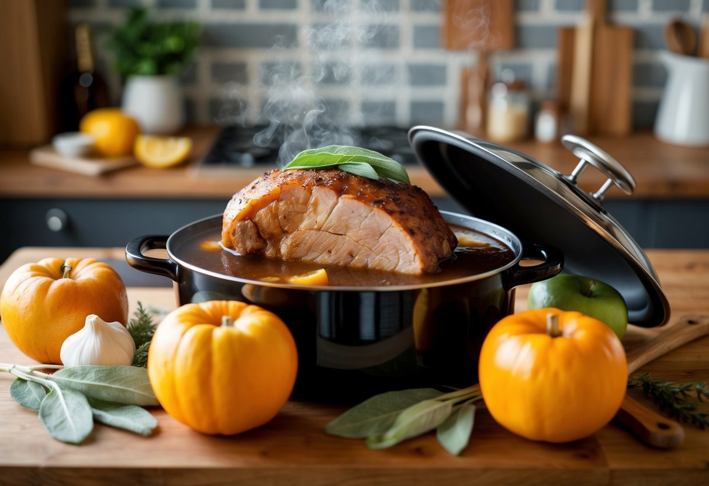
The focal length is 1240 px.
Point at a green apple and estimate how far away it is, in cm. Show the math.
Pixel: (581, 299)
Edge pixels: (532, 285), (626, 312)
Size in the image = sqrt((626 - 532)^2 + (312 - 285)^2) = 98 px
Real size: about 8.1 cm
Distance = focal length * real size / size in the image = 1240 * 8.1 / 98 = 102.5 cm
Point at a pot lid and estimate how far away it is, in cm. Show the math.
Pixel: (549, 209)
Edge pixels: (417, 126), (668, 305)
Size in the image = sqrt((668 - 417)^2 + (305 - 126)^2) = 308 px
Real size: about 26.0 cm
Distance = focal length * real size / size in the image = 1240 * 26.0 / 308 = 104.7 cm
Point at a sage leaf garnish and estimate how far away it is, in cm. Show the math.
Pixel: (351, 162)
Edge pixels: (296, 156), (405, 169)
Size in the image = sqrt((405 - 296)^2 + (169 - 156)^2) = 110 px
Real size: about 8.9 cm
Distance = focal length * real size / size in the image = 1240 * 8.9 / 110 = 100.3 cm
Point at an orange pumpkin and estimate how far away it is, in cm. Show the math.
Pixel: (552, 375)
Edge pixels: (478, 366), (626, 383)
Size in the image = sqrt((626 - 478)^2 + (383 - 366)^2) = 149 px
Real size: about 10.2 cm
Distance = focal length * real size / size in the image = 1240 * 10.2 / 149 = 84.9 cm
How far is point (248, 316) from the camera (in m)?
0.871
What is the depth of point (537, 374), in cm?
83.6
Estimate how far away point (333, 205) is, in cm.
97.1
